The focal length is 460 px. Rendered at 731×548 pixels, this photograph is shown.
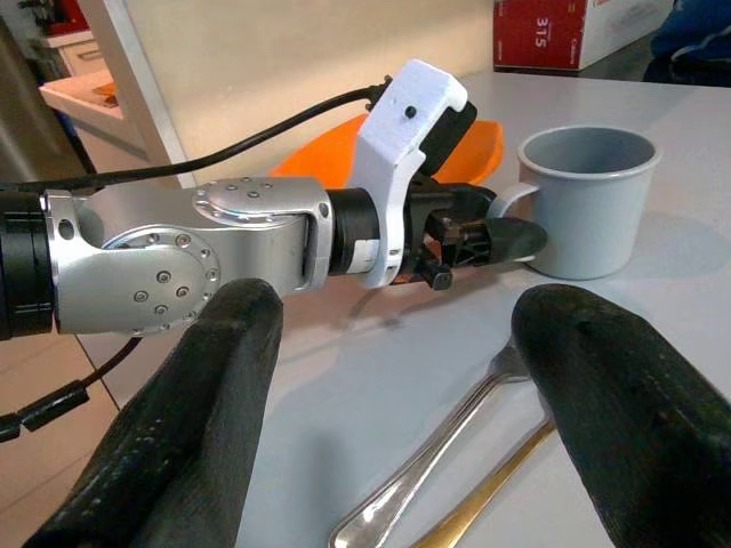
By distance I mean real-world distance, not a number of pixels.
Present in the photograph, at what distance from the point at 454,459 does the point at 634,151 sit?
0.709 feet

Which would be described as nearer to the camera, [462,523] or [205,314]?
[205,314]

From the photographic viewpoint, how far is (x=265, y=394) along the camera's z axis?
90 millimetres

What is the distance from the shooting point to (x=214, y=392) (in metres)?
0.063

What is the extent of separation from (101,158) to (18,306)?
2.731ft

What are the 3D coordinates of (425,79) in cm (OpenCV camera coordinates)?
(2.6, -8.5, 20.6)

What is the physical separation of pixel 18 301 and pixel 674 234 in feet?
1.239

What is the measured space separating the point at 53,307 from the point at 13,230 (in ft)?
0.102

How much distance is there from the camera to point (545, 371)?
9.0cm

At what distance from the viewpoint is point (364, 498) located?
203mm

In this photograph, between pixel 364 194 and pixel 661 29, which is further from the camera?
pixel 661 29

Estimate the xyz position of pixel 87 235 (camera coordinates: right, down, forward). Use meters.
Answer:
(-0.107, -0.013, 0.174)

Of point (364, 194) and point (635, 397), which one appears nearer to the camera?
point (635, 397)

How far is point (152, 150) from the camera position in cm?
53.1

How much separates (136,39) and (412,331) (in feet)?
1.269

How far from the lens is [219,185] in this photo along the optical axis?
0.685 feet

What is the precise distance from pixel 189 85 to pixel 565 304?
1.628 feet

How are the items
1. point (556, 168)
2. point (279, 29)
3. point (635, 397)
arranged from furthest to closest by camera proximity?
point (279, 29)
point (556, 168)
point (635, 397)

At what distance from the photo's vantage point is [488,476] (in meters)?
0.202

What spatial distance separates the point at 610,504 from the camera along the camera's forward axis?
2.85 inches

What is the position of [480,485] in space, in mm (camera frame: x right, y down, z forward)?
(49, 94, 199)

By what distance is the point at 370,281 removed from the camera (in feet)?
0.827

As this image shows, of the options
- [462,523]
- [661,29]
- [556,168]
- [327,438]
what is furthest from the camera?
[661,29]
